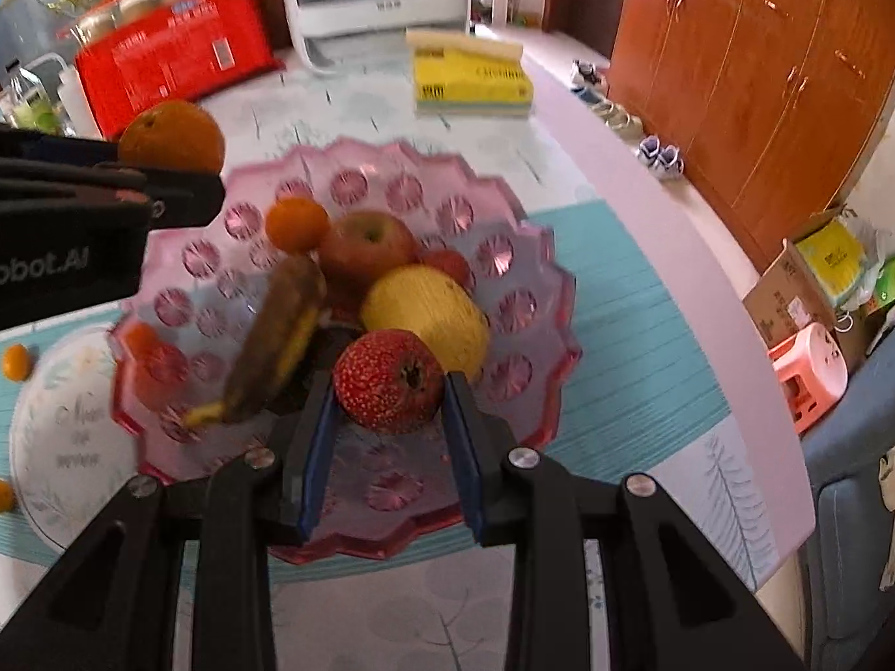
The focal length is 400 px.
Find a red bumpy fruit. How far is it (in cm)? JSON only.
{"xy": [388, 381], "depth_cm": 10.6}
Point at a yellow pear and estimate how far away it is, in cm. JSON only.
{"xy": [427, 319], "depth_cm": 18.8}
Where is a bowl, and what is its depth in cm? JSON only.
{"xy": [525, 352], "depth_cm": 20.6}
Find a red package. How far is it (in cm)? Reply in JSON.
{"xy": [172, 52], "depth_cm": 43.6}
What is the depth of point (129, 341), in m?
0.204
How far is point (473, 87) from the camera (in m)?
0.397
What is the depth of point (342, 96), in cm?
47.4
